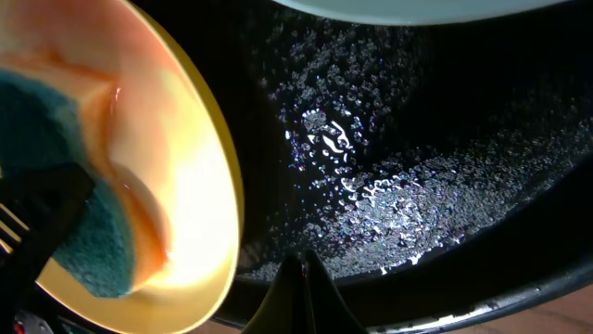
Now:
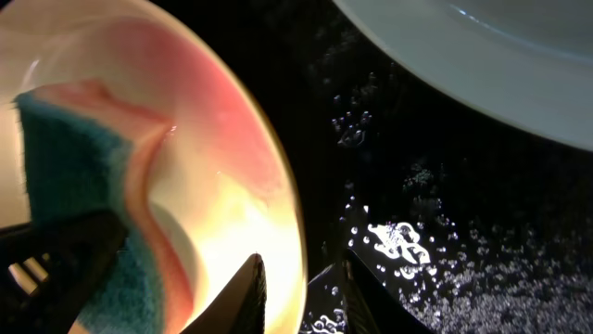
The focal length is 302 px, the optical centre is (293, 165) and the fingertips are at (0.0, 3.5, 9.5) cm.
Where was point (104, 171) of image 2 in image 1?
[58, 128]
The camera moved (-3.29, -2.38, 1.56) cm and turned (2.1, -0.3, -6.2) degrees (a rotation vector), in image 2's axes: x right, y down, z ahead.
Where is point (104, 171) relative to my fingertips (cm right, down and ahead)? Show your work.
In image 1: (58, 128)
Lens distortion: small
Corrected for the turn = (58, 128) rotated by (-2.1, 0.3, 6.2) degrees = (66, 114)
Disparity in y = 114 - 171 = -57 px
Pixels from centre = 114 - 165 = -51 px
Depth = (focal length · move down - pixels from centre · move ahead) / disparity = (302 · (-2.38) - (-51) · 1.56) / (-57) = (-718.76 - (-79.56)) / (-57) = -639.2 / (-57) = 11.2 cm
Right of the camera = (x - centre x) · depth / focal length = (104 - 293) · 11.2 / 302 = -7.0 cm
Down from the camera = (y - centre y) · depth / focal length = (171 - 165) · 11.2 / 302 = 0.2 cm
From the fingertips = (right, down, depth) - fingertips = (-7.0, 0.2, 11.2) - (0.0, 3.5, 9.5) = (-7.0, -3.3, 1.7) cm
Is that point where the fingertips would close? no
